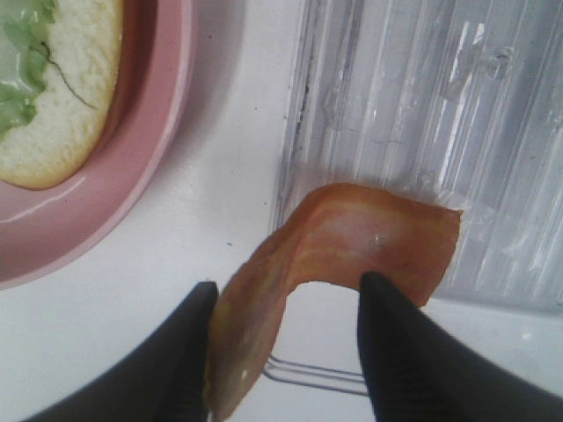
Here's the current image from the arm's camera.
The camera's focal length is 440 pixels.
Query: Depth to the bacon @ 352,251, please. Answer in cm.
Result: 16.9 cm
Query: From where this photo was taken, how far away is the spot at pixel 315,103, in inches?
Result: 6.4 in
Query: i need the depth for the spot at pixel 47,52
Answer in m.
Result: 0.136 m
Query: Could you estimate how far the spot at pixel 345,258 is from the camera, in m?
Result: 0.170 m
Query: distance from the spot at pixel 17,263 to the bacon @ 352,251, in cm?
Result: 12.5 cm
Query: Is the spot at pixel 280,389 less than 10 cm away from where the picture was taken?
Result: no
